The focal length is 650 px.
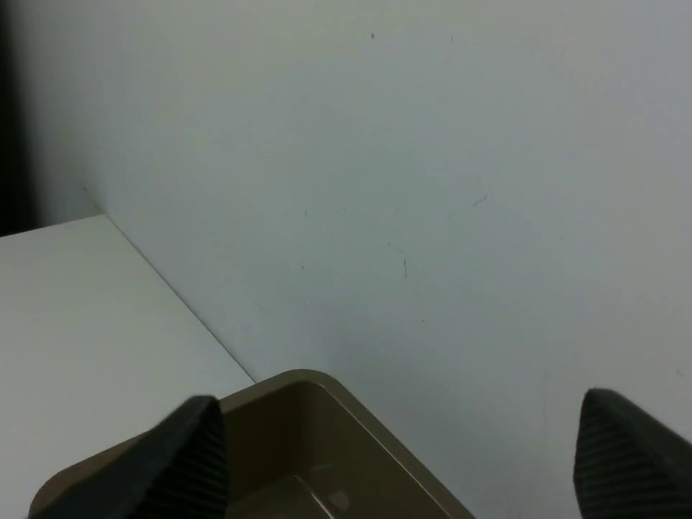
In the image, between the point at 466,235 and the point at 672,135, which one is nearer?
the point at 672,135

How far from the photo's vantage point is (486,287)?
1.231ft

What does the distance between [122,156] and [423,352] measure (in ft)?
1.563

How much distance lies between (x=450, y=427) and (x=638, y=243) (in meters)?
0.196

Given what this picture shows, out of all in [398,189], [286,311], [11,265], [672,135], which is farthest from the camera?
[11,265]

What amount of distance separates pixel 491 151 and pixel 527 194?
0.101 ft

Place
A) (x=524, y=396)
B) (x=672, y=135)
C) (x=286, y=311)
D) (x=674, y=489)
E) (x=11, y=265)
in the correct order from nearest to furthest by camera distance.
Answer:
(x=674, y=489), (x=672, y=135), (x=524, y=396), (x=286, y=311), (x=11, y=265)

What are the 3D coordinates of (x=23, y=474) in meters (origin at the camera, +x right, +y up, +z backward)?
(-0.253, -0.169, -0.528)

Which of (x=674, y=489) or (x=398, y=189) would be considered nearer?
(x=674, y=489)

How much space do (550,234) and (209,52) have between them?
34.2 cm

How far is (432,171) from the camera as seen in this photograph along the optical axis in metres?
0.385

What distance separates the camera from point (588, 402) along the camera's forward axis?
109mm

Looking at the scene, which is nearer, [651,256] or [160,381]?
[651,256]

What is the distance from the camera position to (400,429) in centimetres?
48.2

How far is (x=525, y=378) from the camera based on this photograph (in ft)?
1.214

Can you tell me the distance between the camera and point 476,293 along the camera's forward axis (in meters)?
0.383

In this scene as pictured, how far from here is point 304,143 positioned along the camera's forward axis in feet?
1.569

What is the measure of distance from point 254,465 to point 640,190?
0.373 meters

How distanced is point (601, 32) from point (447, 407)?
0.252m

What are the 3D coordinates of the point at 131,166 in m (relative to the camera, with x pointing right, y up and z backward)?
(-0.236, 0.103, -0.740)

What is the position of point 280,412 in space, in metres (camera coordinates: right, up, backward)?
(-0.052, -0.123, -0.527)

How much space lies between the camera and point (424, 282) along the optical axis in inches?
16.34

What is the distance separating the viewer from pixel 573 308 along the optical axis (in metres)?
0.332
